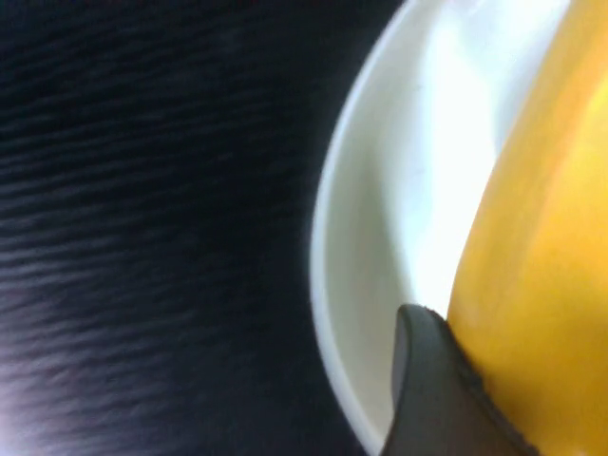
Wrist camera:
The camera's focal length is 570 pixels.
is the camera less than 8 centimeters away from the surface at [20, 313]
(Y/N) N
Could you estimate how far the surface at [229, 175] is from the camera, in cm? Approximately 11.1 centimeters
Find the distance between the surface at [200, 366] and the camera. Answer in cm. Approximately 12.0 centimeters
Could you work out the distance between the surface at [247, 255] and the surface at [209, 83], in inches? Approximately 1.3 inches
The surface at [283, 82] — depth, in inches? Approximately 4.2 inches
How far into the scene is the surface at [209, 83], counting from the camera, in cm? Approximately 10.7 centimeters
